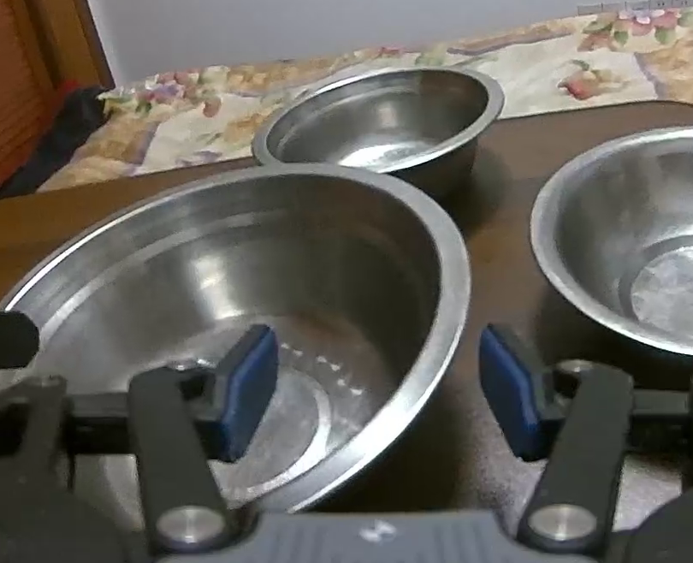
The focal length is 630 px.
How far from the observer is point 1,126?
3.901 feet

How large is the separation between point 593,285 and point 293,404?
117 mm

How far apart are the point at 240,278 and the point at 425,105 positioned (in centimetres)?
17.4

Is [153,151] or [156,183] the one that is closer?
[156,183]

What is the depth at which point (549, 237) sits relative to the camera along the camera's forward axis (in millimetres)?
209

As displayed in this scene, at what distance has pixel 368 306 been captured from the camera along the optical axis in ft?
0.669

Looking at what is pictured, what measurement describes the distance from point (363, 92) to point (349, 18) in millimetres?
1846

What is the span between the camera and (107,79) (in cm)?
229.2

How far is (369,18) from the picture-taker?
202.3 cm

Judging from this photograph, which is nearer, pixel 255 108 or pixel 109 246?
pixel 109 246

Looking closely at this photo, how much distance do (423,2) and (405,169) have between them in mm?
1899

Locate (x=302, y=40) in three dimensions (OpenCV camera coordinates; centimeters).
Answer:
(-16.0, -83.5, 211.7)

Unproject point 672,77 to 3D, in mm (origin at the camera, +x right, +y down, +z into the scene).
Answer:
(568, -343, 967)

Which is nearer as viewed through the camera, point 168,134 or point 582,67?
point 582,67

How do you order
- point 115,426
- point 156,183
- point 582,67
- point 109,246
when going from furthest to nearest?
1. point 582,67
2. point 156,183
3. point 109,246
4. point 115,426

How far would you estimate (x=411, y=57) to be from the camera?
1318 millimetres

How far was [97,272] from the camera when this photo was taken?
0.727ft

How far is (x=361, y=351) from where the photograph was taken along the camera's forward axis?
206 mm

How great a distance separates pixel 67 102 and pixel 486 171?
1.235 metres

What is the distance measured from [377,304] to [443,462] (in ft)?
0.178

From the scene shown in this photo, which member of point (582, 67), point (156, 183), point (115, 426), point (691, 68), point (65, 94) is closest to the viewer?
point (115, 426)

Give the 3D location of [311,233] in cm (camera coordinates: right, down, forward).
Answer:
(-1.2, -1.6, 21.7)

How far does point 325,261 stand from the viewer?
0.215m
